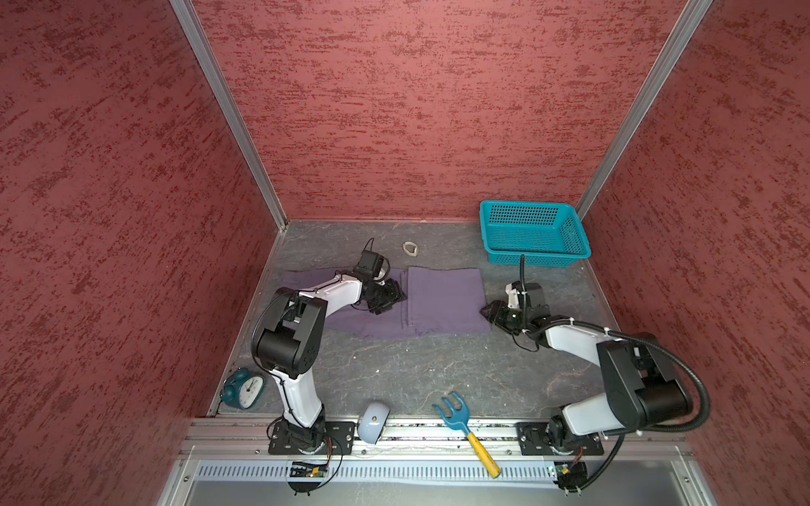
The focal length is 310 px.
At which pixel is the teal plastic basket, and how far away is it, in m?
(552, 235), 1.229 m
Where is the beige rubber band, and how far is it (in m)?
(415, 253), 1.114 m
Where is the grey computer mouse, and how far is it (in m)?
(373, 418), 0.696 m
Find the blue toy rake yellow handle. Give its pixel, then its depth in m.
(459, 418), 0.767 m
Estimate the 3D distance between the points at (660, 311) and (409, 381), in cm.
71.8
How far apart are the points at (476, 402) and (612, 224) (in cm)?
74.8
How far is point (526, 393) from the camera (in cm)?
83.1
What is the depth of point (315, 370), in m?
0.862
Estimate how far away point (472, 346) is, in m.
0.914
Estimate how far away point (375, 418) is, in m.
0.696
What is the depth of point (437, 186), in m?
1.131
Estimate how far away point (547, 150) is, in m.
1.022
